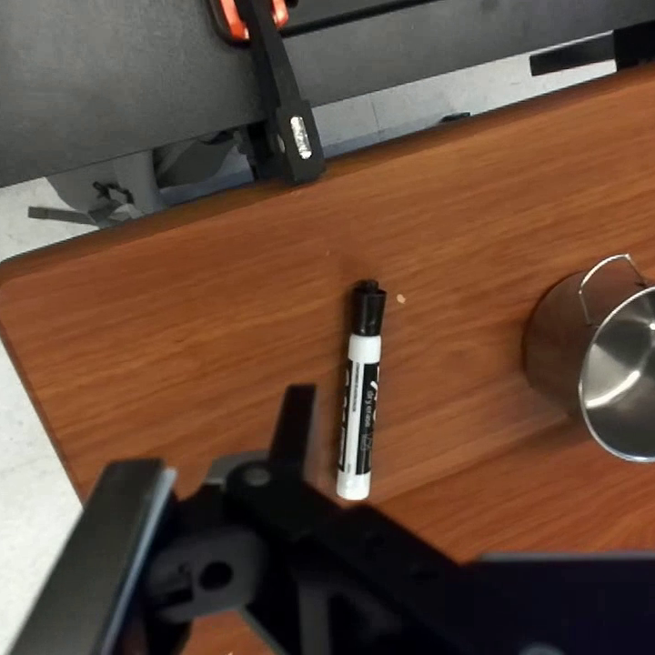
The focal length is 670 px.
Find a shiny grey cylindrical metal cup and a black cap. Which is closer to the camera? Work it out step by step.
Shiny grey cylindrical metal cup: at (627, 335), depth ≈ 41.2 cm
Black cap: at (368, 298), depth ≈ 34.7 cm
Compare the depths: 34.7 < 41.2
Closer to the camera: black cap
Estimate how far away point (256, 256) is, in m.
0.339
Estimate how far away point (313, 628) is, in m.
0.098
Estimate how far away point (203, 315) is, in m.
0.339
